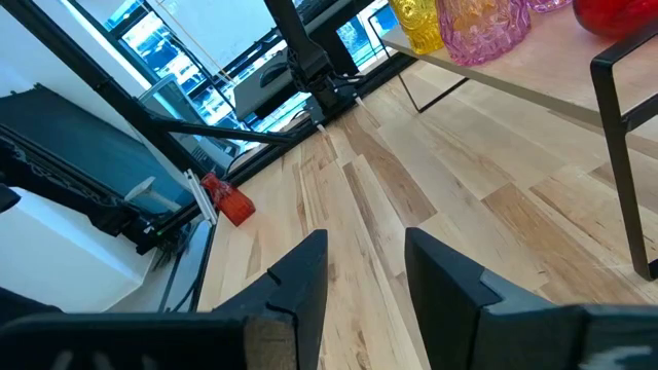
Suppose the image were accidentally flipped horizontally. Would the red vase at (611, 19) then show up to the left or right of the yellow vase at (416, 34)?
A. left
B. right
A. left
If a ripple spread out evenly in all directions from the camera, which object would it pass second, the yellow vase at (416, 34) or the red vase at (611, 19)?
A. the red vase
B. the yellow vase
B. the yellow vase
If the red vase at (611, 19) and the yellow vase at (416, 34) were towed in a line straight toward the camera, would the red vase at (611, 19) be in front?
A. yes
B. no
A. yes
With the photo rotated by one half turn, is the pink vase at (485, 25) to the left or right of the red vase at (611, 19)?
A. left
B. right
B. right
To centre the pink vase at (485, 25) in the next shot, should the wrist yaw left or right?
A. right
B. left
A. right
